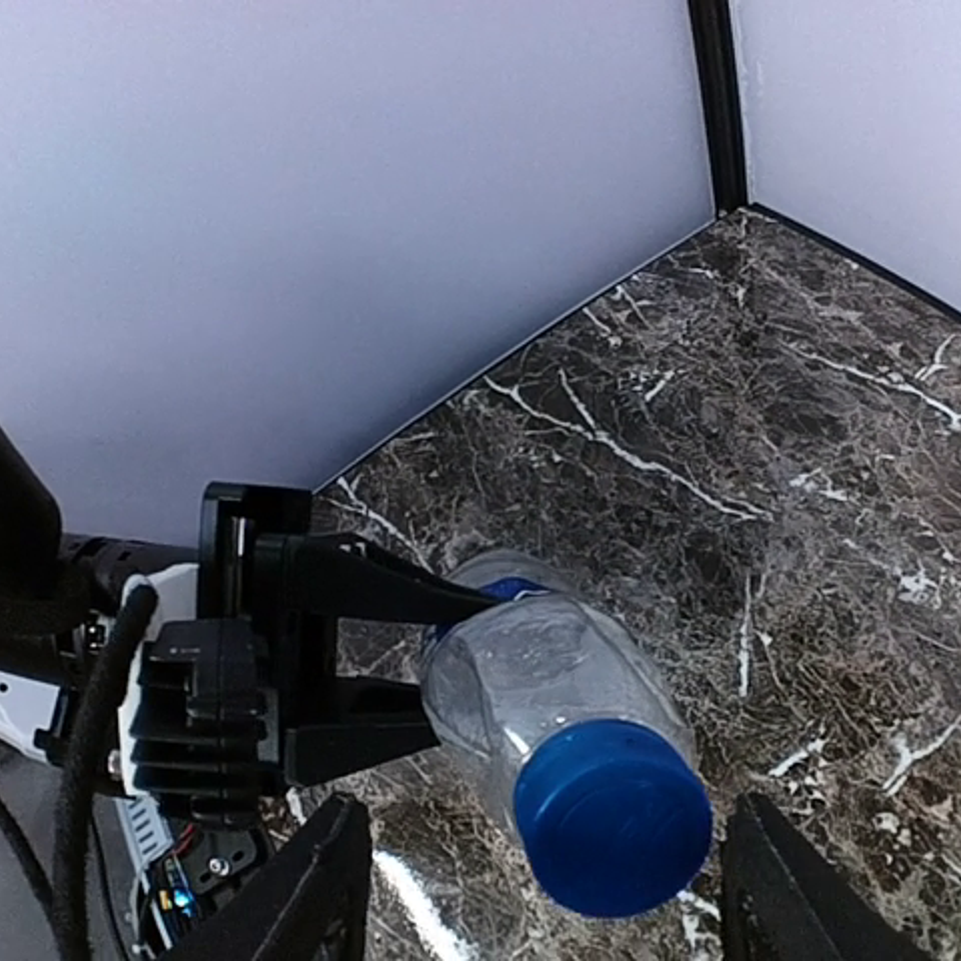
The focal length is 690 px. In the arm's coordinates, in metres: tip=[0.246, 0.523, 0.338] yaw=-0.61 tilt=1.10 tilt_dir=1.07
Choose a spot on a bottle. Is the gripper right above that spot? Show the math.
Bottle: at (571, 741)
Spot straight below the gripper: (549, 830)
Error right in the image ≈ 0.003 m
Error up in the image ≈ 0.014 m
Image right, in the arm's axes = (cos(yaw), sin(yaw)) = (cos(-0.61), sin(-0.61)) = (0.820, -0.573)
Image up, in the arm's axes = (-sin(yaw), cos(yaw)) = (0.573, 0.820)
Move = error right · image right + error up · image up = 0.003 · (0.820, -0.573) + 0.014 · (0.573, 0.820) = (0.010, 0.010) m
New position = tip + move = (0.246, 0.523) + (0.010, 0.010) = (0.256, 0.533) m
Distance to move = √(0.010² + 0.010²) = 0.014 m
Lined up (within 0.02 m)? 0.014 < 0.02, so yes
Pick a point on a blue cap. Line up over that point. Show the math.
Blue cap: at (611, 801)
Spot straight below the gripper: (549, 830)
Error right in the image ≈ 0.009 m
Error up in the image ≈ 0.004 m
Image right, in the arm's axes = (cos(yaw), sin(yaw)) = (cos(-0.61), sin(-0.61)) = (0.820, -0.573)
Image up, in the arm's axes = (-sin(yaw), cos(yaw)) = (0.573, 0.820)
Move = error right · image right + error up · image up = 0.009 · (0.820, -0.573) + 0.004 · (0.573, 0.820) = (0.010, -0.002) m
New position = tip + move = (0.246, 0.523) + (0.010, -0.002) = (0.256, 0.521) m
Distance to move = √(0.010² + (-0.002)²) = 0.010 m
Already lined up (within 0.02 m)? 0.010 < 0.02, so yes
